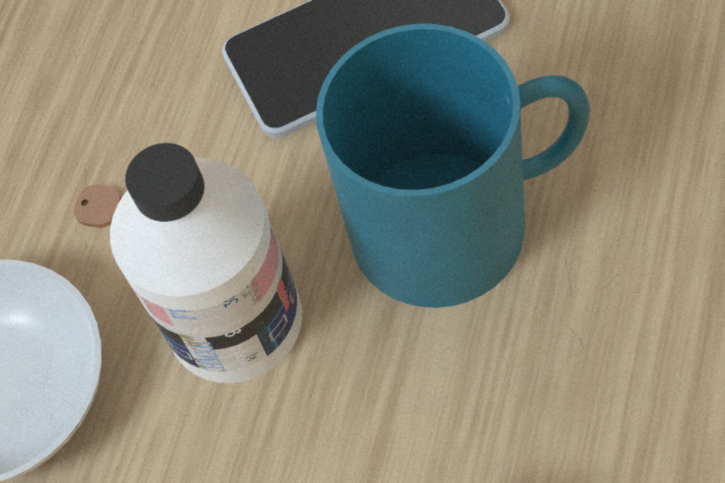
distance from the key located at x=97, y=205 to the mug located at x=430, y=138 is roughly 17.9 cm
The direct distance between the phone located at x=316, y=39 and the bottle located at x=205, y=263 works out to 21.3 cm.
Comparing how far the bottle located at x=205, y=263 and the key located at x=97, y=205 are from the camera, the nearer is the bottle.
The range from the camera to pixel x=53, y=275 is 66.4 cm.
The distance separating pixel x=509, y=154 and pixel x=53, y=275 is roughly 23.6 cm.
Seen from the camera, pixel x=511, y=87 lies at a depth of 58.6 cm.
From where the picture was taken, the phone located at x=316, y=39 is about 73.9 cm away.
